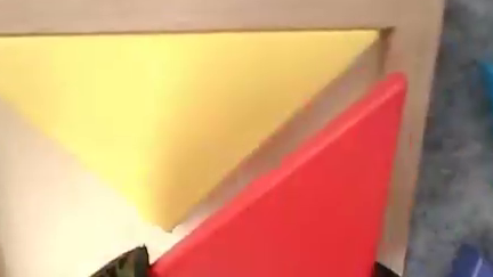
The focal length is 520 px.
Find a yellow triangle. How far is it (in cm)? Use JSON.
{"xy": [164, 107], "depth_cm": 11.6}
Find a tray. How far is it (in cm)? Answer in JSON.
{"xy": [152, 3], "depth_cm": 10.9}
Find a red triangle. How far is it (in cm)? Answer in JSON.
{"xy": [289, 268], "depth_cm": 11.1}
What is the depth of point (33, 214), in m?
0.137
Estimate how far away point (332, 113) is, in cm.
12.2
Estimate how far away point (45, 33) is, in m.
0.114
